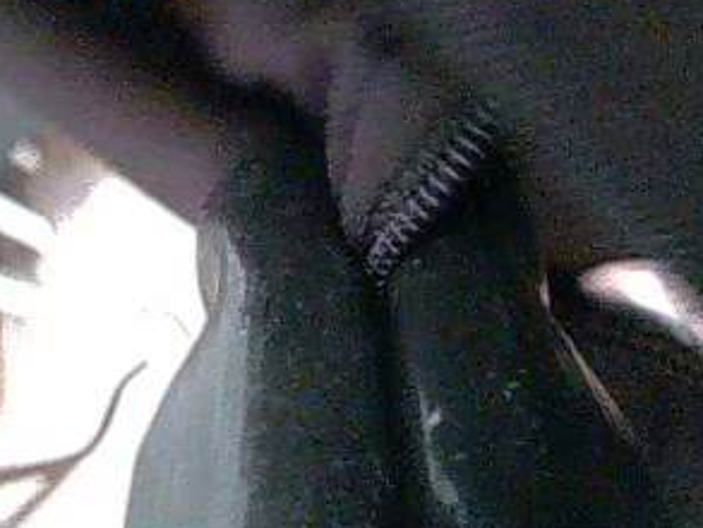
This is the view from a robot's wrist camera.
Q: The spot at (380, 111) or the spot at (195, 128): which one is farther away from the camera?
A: The spot at (195, 128)
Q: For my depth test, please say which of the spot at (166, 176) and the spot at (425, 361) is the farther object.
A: The spot at (166, 176)
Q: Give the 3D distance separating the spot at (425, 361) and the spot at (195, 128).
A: 0.048 m
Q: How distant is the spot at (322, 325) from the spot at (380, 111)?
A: 0.020 m
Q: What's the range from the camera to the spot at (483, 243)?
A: 0.070 m
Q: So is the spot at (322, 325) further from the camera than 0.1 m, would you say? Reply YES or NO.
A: NO
